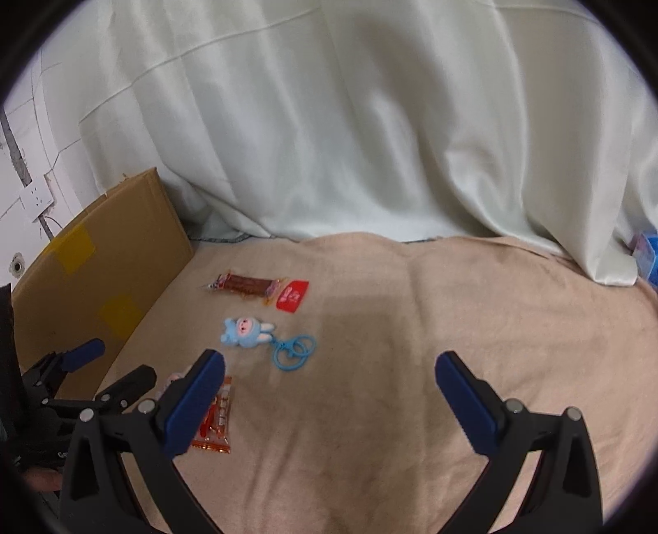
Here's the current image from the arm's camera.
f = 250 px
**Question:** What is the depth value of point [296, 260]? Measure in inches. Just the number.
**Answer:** 11.8

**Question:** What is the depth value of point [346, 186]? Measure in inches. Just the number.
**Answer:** 12.4

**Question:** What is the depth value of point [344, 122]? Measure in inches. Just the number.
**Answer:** 10.2

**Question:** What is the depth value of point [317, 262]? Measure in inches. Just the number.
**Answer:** 11.2

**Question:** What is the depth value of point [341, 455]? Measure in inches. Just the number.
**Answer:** 5.4

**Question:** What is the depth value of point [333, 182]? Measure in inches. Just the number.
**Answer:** 12.3

